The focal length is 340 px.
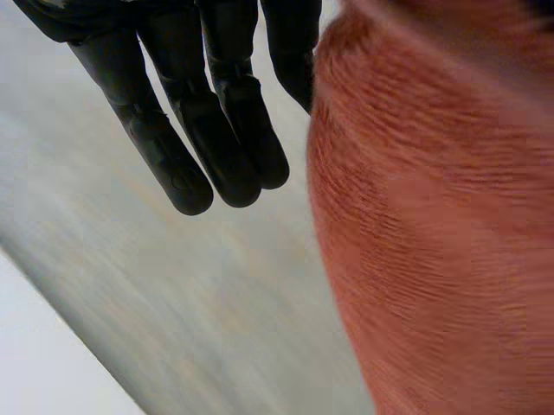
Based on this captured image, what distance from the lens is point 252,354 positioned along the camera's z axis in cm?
49.6

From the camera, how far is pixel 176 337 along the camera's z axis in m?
0.506

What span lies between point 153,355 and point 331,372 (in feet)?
0.861

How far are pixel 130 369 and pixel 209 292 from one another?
16.4 cm

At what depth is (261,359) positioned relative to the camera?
1.620 feet

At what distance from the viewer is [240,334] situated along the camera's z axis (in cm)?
50.1

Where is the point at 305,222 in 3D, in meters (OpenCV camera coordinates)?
(0.043, 0.019, 0.515)

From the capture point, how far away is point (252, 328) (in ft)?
1.641

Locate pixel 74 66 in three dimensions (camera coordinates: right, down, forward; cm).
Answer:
(-33.8, -24.1, 56.1)

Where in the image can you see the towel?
(433, 242)

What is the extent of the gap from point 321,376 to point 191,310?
0.693ft

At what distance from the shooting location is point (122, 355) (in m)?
0.506

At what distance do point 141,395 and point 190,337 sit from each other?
0.109 m

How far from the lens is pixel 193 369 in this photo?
49.9 cm

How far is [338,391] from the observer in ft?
1.552
